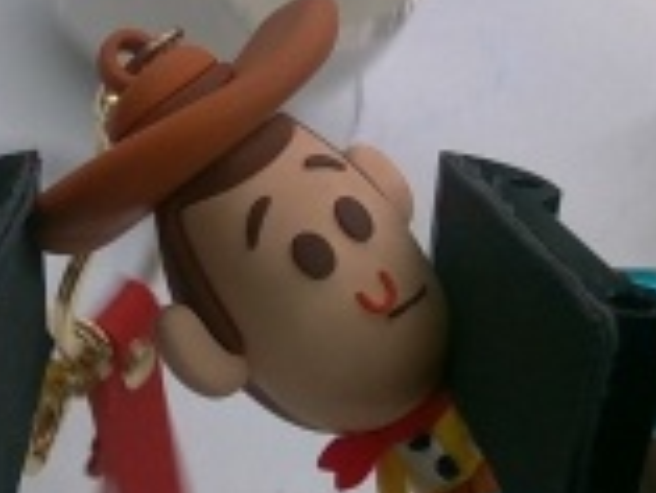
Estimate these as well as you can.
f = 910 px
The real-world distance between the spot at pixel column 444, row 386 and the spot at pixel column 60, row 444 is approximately 6.0 in.
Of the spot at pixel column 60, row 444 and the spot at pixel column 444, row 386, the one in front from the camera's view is the spot at pixel column 444, row 386.
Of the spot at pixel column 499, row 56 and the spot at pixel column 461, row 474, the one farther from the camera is the spot at pixel column 499, row 56.
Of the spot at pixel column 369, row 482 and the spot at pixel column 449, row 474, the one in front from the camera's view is the spot at pixel column 449, row 474.
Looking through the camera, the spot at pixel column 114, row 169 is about 4.1 in away.
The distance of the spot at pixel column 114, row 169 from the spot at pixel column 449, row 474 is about 2.1 in.
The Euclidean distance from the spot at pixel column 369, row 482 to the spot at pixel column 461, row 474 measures 6.4 in.
